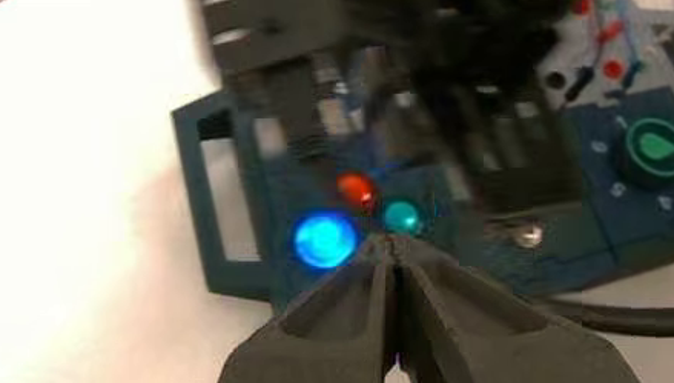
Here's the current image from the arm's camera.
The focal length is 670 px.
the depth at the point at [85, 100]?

51.7 centimetres.

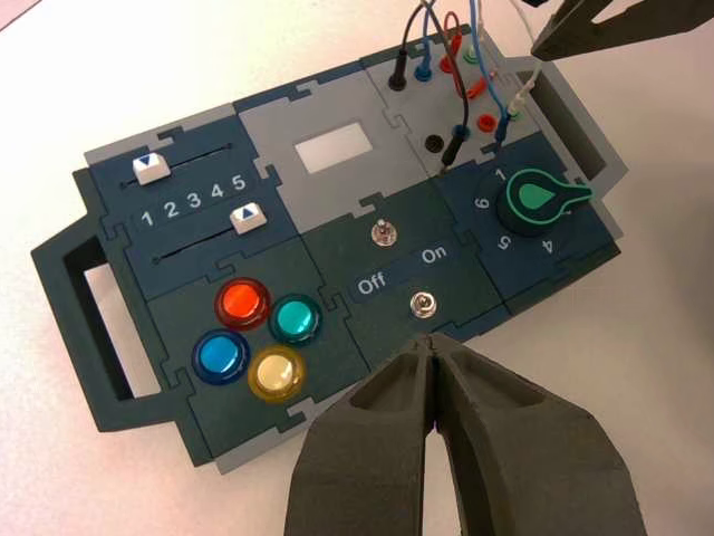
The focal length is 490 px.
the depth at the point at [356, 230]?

31.9 centimetres.

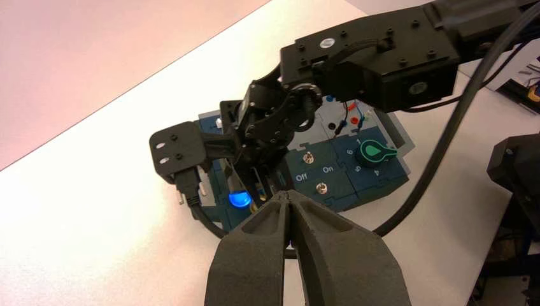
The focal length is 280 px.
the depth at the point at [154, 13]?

68.6 centimetres.

